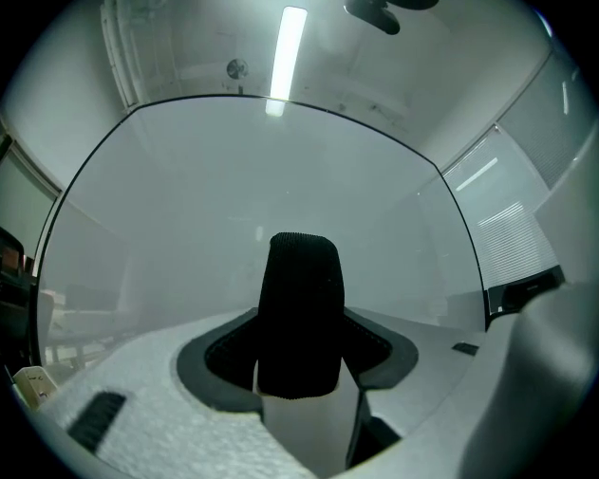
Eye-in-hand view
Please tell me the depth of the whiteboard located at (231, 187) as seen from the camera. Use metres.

0.161 metres

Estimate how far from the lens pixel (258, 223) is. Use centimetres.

15.4 centimetres

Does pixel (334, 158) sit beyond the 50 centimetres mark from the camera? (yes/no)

no

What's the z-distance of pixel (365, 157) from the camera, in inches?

10.5 inches

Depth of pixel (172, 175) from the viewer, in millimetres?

147 millimetres

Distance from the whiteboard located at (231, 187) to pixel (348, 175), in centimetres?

18.5 centimetres

